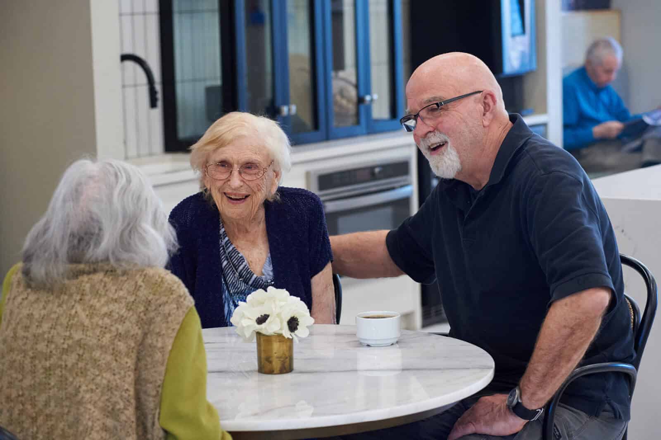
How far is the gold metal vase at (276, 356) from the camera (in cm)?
329.3
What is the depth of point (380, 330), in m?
3.450
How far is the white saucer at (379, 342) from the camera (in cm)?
345.4
